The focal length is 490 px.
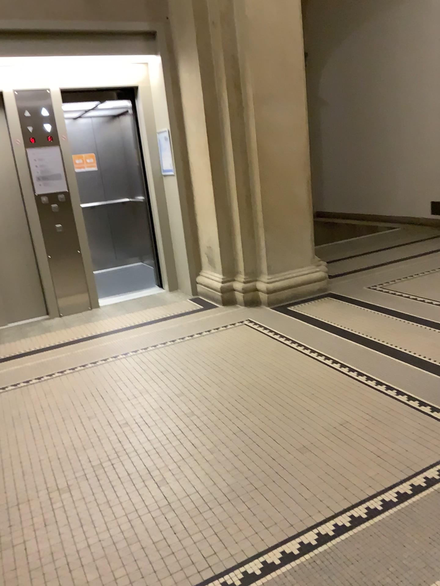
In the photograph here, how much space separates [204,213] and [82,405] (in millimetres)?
2436

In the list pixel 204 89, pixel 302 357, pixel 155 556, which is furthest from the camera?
pixel 204 89

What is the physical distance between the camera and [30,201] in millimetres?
4781

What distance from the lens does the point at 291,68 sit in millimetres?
4418

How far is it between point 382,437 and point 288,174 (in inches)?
112

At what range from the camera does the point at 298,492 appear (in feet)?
6.70

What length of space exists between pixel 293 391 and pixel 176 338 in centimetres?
135

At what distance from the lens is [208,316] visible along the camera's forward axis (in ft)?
14.5

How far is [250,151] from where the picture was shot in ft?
14.4

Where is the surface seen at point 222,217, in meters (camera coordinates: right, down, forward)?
(0.03, -0.67, 4.75)

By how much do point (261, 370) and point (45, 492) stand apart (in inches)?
59.9

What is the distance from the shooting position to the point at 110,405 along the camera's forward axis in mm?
3002

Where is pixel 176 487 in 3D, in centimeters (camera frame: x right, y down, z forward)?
(-19, 89, 216)

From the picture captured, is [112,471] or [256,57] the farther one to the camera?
[256,57]

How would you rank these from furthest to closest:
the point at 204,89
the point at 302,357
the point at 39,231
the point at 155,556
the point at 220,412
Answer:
the point at 39,231, the point at 204,89, the point at 302,357, the point at 220,412, the point at 155,556

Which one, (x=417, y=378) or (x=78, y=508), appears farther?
(x=417, y=378)

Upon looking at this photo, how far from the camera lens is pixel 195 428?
8.63 feet

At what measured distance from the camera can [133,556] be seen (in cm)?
179

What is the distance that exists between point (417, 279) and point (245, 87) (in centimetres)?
245

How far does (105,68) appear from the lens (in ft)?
15.7

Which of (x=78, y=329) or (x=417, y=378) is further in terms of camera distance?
(x=78, y=329)

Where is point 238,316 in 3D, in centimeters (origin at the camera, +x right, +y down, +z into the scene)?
(17, 26, 434)

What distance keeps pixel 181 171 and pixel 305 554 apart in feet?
12.9
